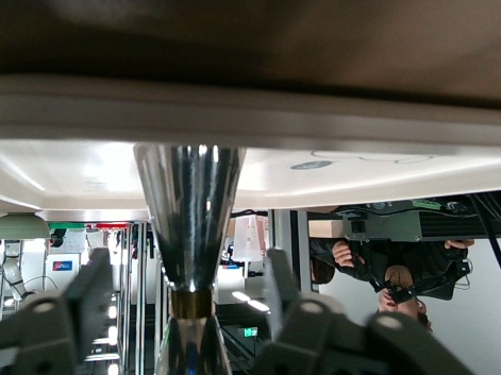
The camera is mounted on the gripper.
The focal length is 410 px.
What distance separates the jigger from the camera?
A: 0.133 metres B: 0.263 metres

A: 0.133 metres

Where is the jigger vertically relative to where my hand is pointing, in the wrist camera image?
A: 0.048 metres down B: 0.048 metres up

B: 0.048 metres up

